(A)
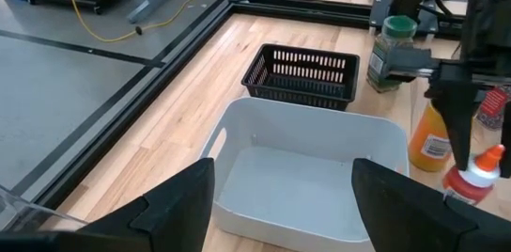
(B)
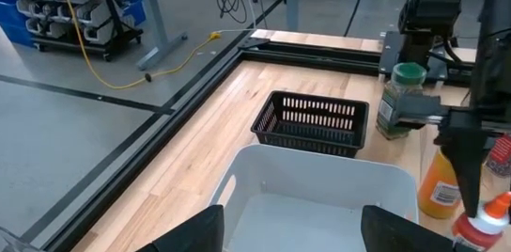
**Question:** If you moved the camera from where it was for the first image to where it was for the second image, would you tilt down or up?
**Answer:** up

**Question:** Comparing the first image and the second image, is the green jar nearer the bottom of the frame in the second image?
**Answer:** yes

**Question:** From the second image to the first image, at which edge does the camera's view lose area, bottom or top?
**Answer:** top

